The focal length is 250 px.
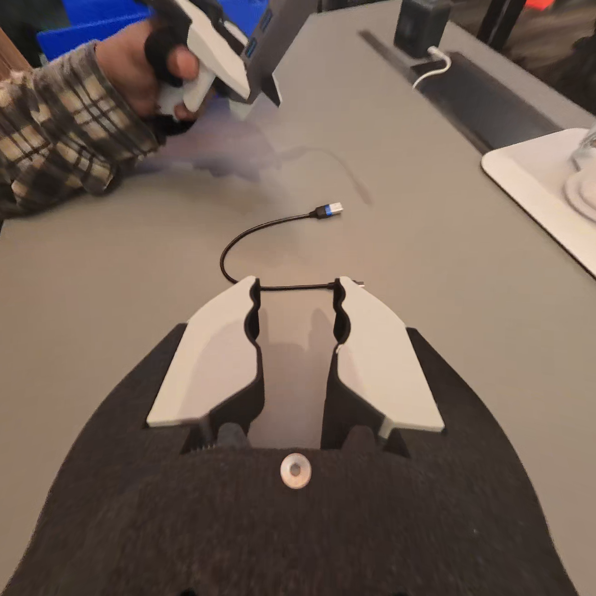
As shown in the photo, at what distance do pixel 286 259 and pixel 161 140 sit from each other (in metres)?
0.213

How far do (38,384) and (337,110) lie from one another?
0.473m

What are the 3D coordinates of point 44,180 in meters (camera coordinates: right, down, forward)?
(-0.281, -0.131, 0.277)

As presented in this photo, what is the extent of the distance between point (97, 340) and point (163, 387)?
213mm

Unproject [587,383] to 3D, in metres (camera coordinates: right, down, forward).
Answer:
(0.222, 0.066, 0.192)

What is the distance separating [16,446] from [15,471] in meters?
0.017

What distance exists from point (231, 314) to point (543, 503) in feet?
0.765

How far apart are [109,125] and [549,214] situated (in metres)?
0.469

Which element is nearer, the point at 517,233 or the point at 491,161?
the point at 517,233

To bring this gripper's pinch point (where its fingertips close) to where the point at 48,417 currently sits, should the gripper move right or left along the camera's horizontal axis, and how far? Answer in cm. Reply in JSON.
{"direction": "left", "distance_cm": 19.8}

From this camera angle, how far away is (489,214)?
0.883ft

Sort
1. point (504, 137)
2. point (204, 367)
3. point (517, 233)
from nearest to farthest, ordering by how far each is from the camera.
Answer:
point (204, 367) → point (517, 233) → point (504, 137)

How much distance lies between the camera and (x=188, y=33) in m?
0.184

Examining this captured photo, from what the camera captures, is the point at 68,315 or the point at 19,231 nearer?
the point at 68,315

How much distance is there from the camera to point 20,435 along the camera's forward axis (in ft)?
0.636

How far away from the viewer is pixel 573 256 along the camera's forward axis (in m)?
0.241

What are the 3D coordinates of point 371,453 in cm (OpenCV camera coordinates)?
(1.5, 3.2, 5.2)

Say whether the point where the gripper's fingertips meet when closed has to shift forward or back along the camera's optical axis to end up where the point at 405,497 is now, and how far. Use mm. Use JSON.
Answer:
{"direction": "back", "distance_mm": 98}

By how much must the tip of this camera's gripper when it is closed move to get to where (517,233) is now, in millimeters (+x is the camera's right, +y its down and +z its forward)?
(225, -56, 113)

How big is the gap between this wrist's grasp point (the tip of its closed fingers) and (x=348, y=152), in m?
0.263

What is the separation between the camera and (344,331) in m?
0.095

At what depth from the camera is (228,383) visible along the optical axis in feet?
0.231

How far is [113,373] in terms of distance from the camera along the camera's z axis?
0.212m

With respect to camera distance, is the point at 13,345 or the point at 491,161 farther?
the point at 491,161

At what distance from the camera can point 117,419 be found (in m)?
0.061

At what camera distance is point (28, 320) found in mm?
237

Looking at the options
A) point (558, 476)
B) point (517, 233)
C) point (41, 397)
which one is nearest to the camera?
point (558, 476)
